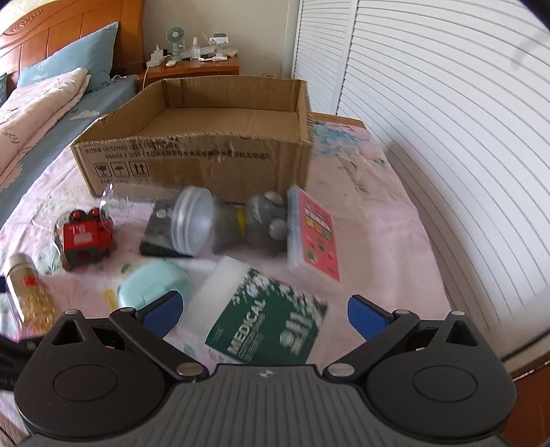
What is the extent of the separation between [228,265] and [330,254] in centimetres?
8.7

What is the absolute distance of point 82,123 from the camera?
0.63 m

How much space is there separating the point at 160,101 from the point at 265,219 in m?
0.34

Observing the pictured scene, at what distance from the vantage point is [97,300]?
0.593ft

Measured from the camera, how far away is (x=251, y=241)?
211mm

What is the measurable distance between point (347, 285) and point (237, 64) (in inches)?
45.71

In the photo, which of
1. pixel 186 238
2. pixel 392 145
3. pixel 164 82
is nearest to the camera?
pixel 186 238

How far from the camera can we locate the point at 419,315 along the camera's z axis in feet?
0.60

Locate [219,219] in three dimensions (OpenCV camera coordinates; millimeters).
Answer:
(-37, -12, 201)

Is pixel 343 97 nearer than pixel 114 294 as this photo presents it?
No

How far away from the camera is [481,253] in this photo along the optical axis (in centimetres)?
28.4

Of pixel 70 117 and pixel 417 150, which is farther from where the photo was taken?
pixel 70 117

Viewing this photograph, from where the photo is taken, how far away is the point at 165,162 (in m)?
0.22

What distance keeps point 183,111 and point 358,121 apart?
0.33 m

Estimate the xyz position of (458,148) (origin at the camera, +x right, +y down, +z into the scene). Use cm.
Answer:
(31.1, -14.0, 31.0)

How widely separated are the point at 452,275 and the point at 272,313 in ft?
1.24

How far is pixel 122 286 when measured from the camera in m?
0.17

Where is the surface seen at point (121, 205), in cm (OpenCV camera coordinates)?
(-11.8, -2.4, 18.4)

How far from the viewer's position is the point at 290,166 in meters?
0.22

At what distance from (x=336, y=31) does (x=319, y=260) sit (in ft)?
2.98

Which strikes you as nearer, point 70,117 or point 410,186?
point 410,186

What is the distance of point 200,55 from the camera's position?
1068 millimetres

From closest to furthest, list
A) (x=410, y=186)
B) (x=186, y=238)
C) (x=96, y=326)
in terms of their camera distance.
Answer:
(x=96, y=326) < (x=186, y=238) < (x=410, y=186)
